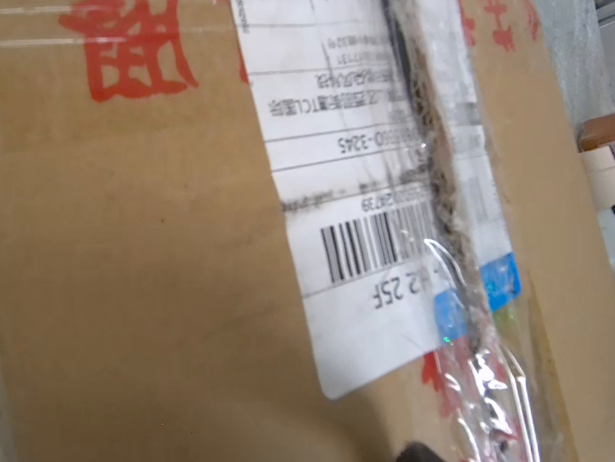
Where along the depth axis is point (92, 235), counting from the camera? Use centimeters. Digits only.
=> 6.5
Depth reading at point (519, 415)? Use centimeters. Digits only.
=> 13.5
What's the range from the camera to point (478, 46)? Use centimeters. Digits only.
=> 15.6
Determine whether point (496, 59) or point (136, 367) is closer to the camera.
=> point (136, 367)
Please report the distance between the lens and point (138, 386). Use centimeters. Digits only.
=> 6.7
